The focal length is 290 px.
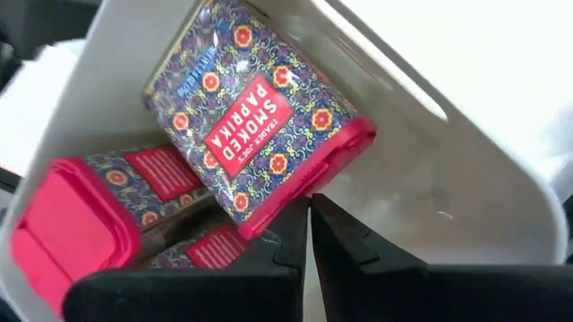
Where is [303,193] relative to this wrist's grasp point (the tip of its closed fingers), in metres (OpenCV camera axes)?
(-0.004, -0.006, 0.003)

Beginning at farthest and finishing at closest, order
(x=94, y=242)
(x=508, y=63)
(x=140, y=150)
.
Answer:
(x=508, y=63) > (x=140, y=150) > (x=94, y=242)

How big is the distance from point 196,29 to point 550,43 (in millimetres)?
170

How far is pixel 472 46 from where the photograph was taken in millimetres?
150

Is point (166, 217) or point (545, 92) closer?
point (166, 217)

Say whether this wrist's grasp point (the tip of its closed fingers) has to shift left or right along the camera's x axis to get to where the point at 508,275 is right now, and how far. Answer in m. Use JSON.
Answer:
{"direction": "right", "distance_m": 0.017}

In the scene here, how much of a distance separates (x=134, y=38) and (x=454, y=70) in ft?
0.51

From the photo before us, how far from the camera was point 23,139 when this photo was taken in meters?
0.22

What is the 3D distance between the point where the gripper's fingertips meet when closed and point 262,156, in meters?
0.03

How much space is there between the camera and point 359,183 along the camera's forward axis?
0.566 ft

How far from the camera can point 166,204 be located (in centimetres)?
11.8

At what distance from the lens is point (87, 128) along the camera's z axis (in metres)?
0.12

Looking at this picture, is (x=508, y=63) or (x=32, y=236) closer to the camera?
(x=32, y=236)

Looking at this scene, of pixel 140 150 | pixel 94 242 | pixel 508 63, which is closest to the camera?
pixel 94 242

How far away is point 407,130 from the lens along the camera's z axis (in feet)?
0.51

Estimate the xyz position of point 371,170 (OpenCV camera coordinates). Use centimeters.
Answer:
(5.0, 0.6, 16.9)

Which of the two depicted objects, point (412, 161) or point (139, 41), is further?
point (412, 161)

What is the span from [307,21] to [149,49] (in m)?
0.08

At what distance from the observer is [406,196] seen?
168mm

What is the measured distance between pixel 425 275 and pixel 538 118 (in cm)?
17.2

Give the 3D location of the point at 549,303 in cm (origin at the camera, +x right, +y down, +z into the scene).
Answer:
(3.3, 1.8, 3.7)

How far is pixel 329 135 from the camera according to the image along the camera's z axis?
105 mm

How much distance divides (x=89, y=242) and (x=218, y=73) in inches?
3.05

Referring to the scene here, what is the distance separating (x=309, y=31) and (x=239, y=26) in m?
0.06

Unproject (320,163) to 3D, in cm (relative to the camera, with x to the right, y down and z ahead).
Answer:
(1.3, 0.1, 10.6)

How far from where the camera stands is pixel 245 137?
4.41 inches

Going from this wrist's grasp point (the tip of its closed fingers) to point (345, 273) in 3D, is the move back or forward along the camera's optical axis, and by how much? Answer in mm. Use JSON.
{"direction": "back", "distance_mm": 41}
